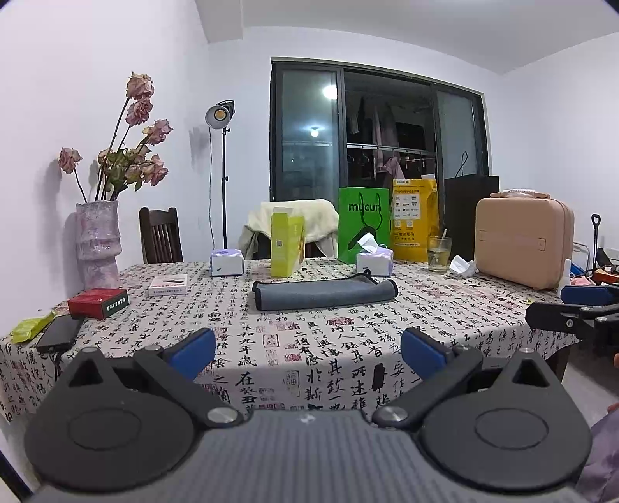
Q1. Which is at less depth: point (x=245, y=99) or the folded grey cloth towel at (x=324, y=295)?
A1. Closer: the folded grey cloth towel at (x=324, y=295)

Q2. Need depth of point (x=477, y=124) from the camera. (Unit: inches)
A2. 104.1in from the camera.

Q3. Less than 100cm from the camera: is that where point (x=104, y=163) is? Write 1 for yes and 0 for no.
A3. 1

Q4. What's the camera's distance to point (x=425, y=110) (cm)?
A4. 297.5cm from the camera.

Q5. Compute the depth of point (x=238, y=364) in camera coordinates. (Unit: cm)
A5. That's 34.3cm.

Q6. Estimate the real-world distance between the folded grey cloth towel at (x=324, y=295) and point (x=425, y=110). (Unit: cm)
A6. They're about 327.8cm apart.

